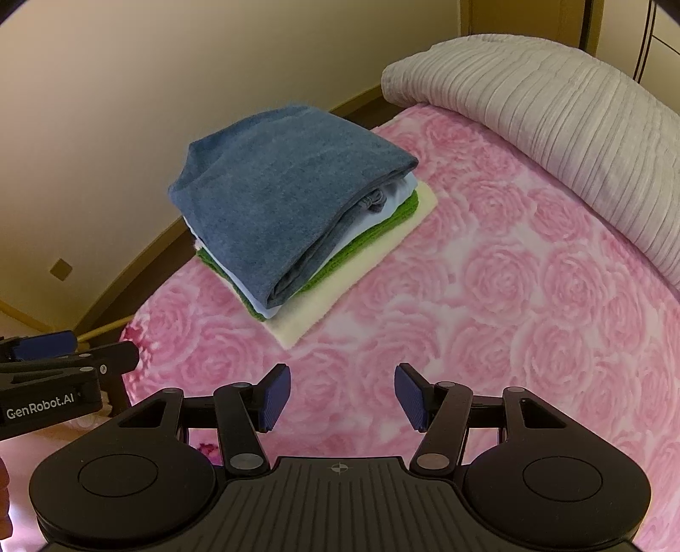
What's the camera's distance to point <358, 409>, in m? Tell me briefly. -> Point <358, 409> sits 0.354m from the camera.
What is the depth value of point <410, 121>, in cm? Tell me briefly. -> Relative to the camera, point <410, 121> sits at a depth of 56.8cm.
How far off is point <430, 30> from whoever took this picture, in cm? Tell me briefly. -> The depth of point <430, 30> is 114.9cm.
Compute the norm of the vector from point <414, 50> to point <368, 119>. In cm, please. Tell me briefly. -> As the crow flies, point <414, 50> to point <368, 119> is 50.7cm.
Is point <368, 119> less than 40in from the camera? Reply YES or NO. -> NO
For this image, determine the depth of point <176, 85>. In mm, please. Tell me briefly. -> The depth of point <176, 85> is 810mm.
